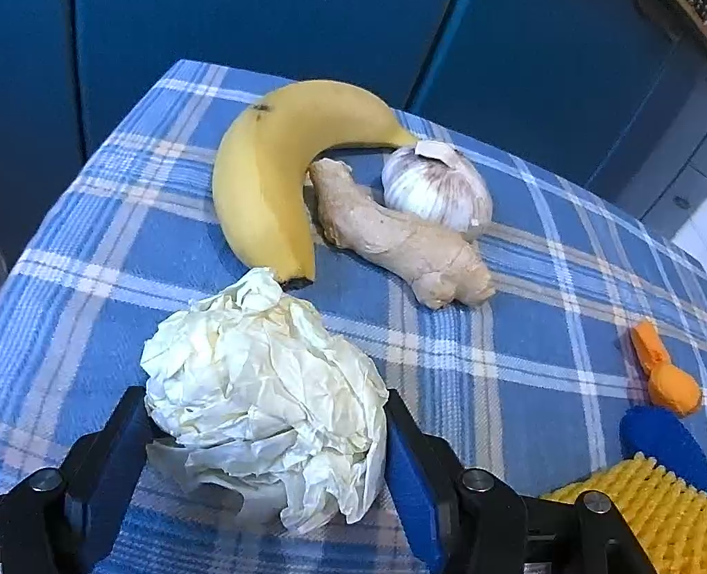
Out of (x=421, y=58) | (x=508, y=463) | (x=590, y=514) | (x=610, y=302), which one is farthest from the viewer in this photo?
(x=421, y=58)

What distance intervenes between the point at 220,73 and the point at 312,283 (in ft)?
0.577

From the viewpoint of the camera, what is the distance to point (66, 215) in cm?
14.3

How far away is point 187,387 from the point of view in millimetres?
93

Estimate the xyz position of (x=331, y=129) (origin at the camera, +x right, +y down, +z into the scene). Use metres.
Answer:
(-0.009, -0.075, 0.195)

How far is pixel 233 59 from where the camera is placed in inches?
14.61

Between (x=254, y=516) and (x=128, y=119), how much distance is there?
7.83 inches

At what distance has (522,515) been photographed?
0.231ft

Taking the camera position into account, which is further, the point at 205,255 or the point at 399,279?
the point at 399,279

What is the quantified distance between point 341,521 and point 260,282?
76 mm

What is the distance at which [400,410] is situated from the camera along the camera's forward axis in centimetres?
10.9

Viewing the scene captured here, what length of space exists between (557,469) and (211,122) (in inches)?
9.32

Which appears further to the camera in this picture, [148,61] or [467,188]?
[148,61]

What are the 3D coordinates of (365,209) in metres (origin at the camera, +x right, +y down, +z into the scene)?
(0.006, -0.032, 0.173)

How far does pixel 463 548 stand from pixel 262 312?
7.1 centimetres

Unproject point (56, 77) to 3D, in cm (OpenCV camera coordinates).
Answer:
(-27.7, -20.8, 30.4)

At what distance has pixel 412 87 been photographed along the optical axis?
467mm

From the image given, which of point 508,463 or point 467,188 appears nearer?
point 508,463

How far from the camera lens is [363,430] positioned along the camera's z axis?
0.103m

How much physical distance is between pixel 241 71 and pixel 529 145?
508mm

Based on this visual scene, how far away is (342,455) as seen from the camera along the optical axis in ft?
0.327

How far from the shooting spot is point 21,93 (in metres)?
0.297

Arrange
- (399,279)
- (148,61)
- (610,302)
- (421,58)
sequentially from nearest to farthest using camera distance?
(399,279) → (610,302) → (148,61) → (421,58)
